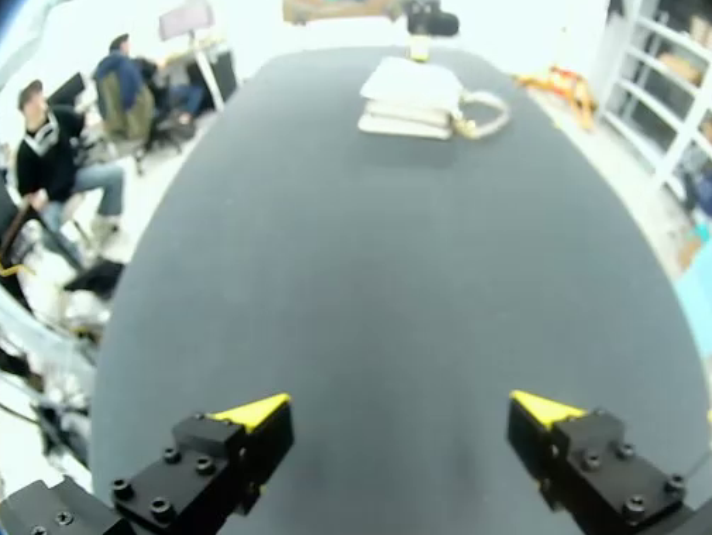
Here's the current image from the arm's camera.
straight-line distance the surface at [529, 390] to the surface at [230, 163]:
44.5 centimetres
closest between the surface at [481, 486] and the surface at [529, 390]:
the surface at [481, 486]
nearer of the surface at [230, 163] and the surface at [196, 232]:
the surface at [196, 232]
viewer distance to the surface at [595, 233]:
28.2 centimetres
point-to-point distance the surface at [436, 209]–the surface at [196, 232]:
26.9 centimetres
